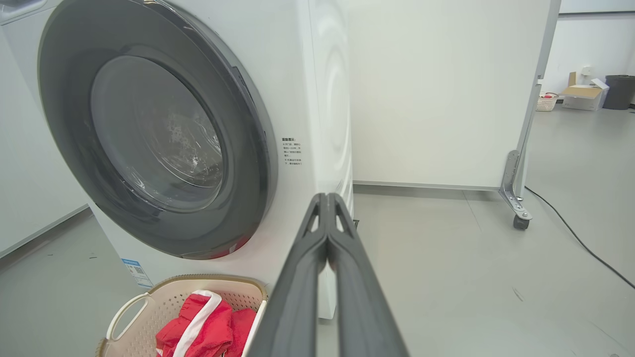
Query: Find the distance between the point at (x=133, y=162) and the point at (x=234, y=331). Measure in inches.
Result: 14.7
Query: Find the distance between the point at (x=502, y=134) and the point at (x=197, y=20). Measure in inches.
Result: 31.4
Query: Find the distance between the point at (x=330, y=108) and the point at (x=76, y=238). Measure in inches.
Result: 47.4
